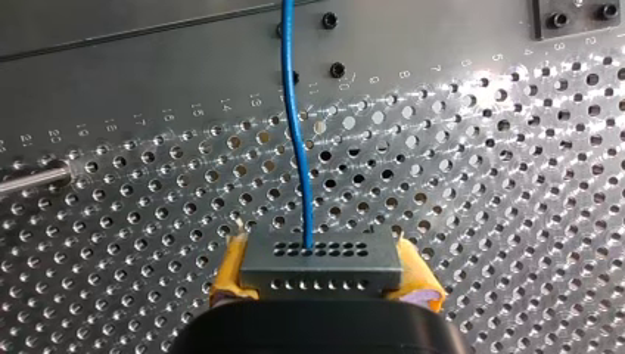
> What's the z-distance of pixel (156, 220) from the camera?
31.4 centimetres
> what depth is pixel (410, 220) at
31.1 centimetres
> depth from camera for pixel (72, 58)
29.3 centimetres
